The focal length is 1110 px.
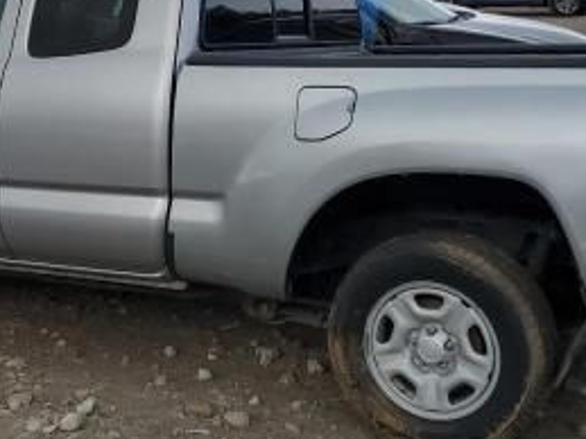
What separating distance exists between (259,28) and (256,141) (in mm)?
895

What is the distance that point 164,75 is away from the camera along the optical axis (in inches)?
152

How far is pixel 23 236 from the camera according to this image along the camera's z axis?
13.8 ft

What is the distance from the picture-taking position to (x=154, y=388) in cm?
425

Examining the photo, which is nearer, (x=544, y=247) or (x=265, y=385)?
(x=544, y=247)

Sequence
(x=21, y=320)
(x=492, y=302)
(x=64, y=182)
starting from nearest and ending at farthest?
(x=492, y=302), (x=64, y=182), (x=21, y=320)

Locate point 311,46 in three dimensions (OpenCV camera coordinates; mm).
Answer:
(78, -760, 4844)

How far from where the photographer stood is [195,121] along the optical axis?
3.79m

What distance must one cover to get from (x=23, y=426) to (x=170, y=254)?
797 mm

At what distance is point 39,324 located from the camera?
192 inches

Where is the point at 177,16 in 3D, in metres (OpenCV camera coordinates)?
(-0.41, -0.72, 3.92)

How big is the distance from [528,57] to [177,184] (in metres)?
1.26

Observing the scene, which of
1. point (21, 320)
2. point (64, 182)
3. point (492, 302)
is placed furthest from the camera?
point (21, 320)

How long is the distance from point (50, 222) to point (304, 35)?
1.45 metres

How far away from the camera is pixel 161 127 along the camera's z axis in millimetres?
3835

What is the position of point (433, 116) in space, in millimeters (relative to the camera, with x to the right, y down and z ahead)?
(435, -321, 3450)

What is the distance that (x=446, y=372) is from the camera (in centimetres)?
362

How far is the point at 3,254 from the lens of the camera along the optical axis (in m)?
4.31

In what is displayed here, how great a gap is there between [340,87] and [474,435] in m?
1.19

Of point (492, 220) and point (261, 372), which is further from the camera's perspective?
point (261, 372)

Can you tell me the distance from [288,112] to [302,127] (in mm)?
74

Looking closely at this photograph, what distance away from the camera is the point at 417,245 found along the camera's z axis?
3.57 m

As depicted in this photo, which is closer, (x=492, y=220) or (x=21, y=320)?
(x=492, y=220)
